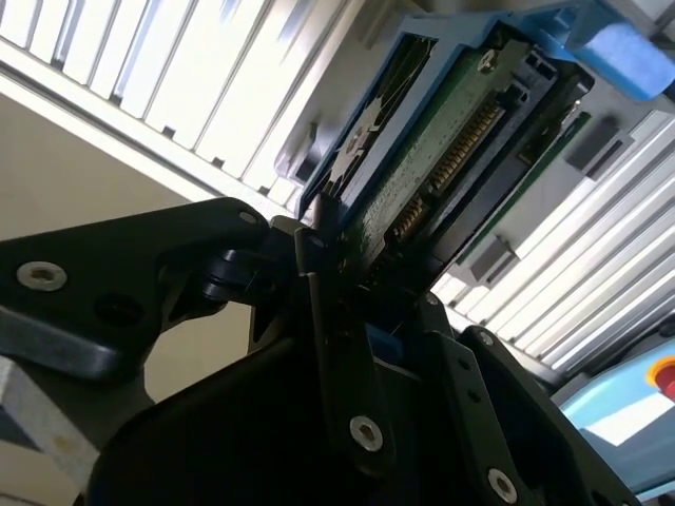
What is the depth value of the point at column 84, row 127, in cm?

30.5 cm

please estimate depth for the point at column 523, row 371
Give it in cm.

10.9 cm

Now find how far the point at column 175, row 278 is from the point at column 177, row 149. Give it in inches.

9.8 in

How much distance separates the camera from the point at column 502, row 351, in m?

0.114 m

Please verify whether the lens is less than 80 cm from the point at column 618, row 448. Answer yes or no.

yes

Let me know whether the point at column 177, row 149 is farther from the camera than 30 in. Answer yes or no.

no

